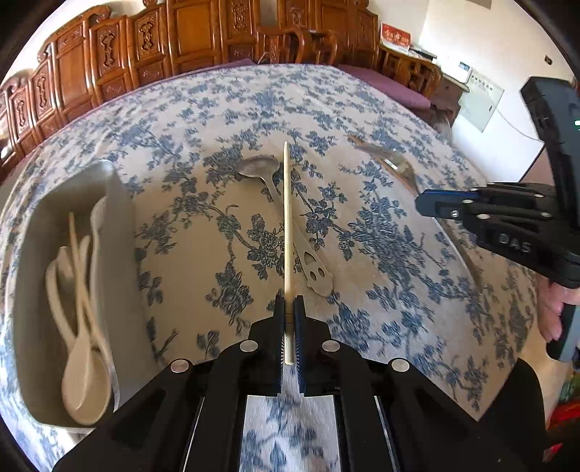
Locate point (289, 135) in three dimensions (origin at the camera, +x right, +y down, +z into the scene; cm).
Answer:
(-0.1, -14.0, 25.7)

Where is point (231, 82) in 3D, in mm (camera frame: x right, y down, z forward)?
(-127, -359, 377)

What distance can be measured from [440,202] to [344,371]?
0.144 meters

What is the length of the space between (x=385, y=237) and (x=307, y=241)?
0.236ft

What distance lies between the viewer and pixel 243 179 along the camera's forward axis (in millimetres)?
207

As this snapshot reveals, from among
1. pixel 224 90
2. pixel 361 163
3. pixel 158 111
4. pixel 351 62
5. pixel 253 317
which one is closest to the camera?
pixel 253 317

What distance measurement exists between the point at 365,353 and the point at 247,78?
53.9 cm

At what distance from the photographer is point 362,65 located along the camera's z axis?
3.442 feet

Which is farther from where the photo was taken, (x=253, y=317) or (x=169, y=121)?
(x=169, y=121)

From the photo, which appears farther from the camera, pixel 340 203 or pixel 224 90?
pixel 224 90

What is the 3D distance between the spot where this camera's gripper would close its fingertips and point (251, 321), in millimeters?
30

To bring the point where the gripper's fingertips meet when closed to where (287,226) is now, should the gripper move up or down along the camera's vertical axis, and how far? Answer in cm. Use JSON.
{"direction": "up", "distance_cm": 5.0}

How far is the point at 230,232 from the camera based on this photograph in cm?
17.4

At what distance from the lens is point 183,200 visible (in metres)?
0.189

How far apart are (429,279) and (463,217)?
0.068 m

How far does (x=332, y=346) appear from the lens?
2.86 inches

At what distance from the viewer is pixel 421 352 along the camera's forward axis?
134 millimetres

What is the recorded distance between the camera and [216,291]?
0.149 m

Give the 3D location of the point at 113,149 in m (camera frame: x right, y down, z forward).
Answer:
(-0.266, -0.147, 0.234)

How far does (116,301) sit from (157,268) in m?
0.057

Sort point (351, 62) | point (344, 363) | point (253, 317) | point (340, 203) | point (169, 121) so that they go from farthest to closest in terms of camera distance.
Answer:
point (351, 62)
point (169, 121)
point (340, 203)
point (253, 317)
point (344, 363)

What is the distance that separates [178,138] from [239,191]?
145mm

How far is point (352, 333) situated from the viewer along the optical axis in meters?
0.141

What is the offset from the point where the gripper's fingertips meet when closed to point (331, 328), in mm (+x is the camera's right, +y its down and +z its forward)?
(29, 20, 11)

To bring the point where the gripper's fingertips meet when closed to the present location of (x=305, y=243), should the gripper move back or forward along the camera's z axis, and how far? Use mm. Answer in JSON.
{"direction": "forward", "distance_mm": 44}

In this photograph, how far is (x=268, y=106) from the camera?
0.305 m

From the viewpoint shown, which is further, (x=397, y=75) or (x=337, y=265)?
(x=397, y=75)
